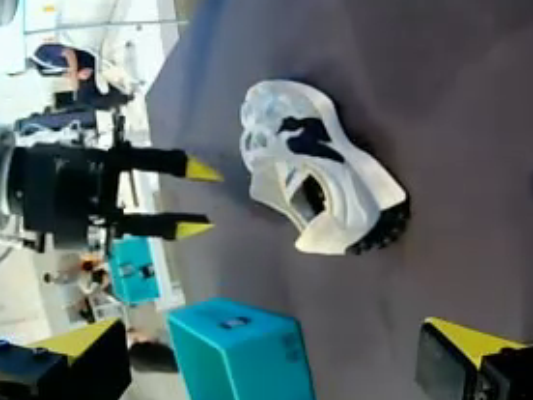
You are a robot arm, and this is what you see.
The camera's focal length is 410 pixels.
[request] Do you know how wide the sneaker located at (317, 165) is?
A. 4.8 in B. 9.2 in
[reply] A. 4.8 in
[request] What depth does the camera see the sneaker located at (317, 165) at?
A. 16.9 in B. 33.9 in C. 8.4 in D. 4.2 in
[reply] A. 16.9 in
